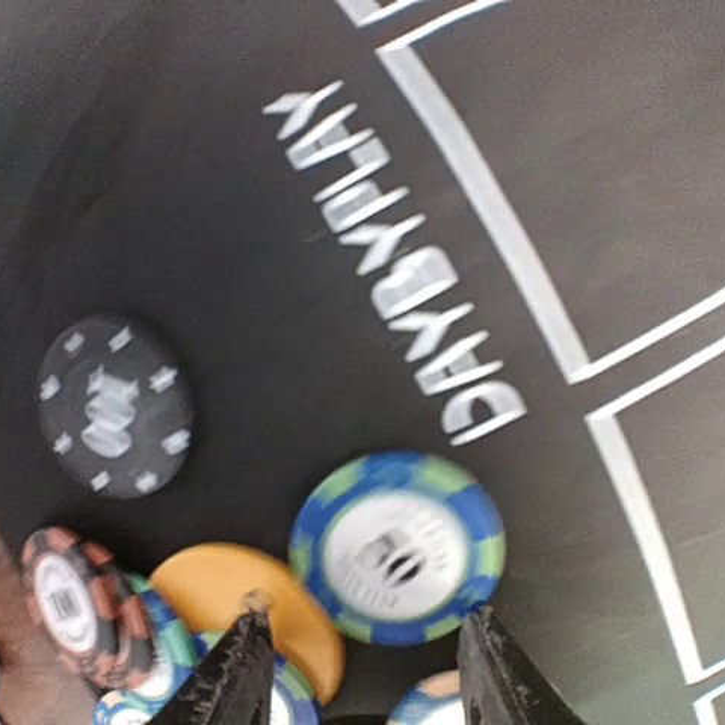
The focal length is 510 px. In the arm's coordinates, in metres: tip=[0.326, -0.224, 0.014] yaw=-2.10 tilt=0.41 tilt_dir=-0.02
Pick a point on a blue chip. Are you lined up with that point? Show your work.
Blue chip: at (394, 549)
Spot straight below the gripper: (364, 637)
Error right in the image ≈ 0.005 m
Error up in the image ≈ 0.021 m
Image right, in the arm's axes = (cos(yaw), sin(yaw)) = (cos(-2.10), sin(-2.10)) = (-0.505, -0.863)
Image up, in the arm's axes = (-sin(yaw), cos(yaw)) = (0.863, -0.505)
Move = error right · image right + error up · image up = 0.005 · (-0.505, -0.863) + 0.021 · (0.863, -0.505) = (0.016, -0.015) m
Target = tip + move = (0.326, -0.224) + (0.016, -0.015) = (0.342, -0.239) m
Distance to move = √(0.016² + (-0.015)²) = 0.022 m
Lined up (within 0.02 m)? 0.022 ≥ 0.02, so no
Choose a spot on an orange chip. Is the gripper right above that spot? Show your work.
Orange chip: at (218, 580)
Spot straight below the gripper: (364, 637)
Error right in the image ≈ -0.031 m
Error up in the image ≈ 0.010 m
Image right, in the arm's axes = (cos(yaw), sin(yaw)) = (cos(-2.10), sin(-2.10)) = (-0.505, -0.863)
Image up, in the arm's axes = (-sin(yaw), cos(yaw)) = (0.863, -0.505)
Move = error right · image right + error up · image up = -0.031 · (-0.505, -0.863) + 0.010 · (0.863, -0.505) = (0.024, 0.022) m
Target = tip + move = (0.326, -0.224) + (0.024, 0.022) = (0.350, -0.202) m
Distance to move = √(0.024² + 0.022²) = 0.033 m
Lined up (within 0.02 m)? 0.033 ≥ 0.02, so no
